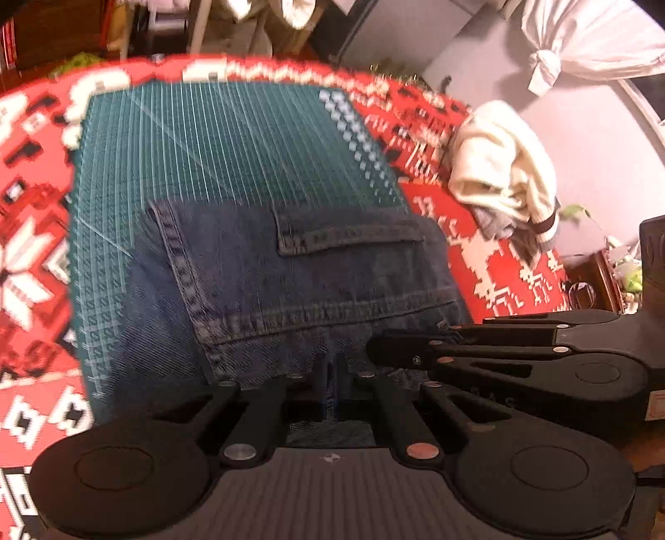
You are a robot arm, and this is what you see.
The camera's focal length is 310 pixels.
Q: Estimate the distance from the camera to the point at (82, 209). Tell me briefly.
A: I'd say 0.166 meters.
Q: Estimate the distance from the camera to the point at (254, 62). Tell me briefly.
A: I'd say 0.295 meters.
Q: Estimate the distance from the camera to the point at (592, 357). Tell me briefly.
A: I'd say 0.082 meters.
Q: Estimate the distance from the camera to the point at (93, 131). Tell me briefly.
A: I'd say 0.184 meters.
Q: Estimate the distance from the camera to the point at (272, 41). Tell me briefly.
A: I'd say 1.041 meters.
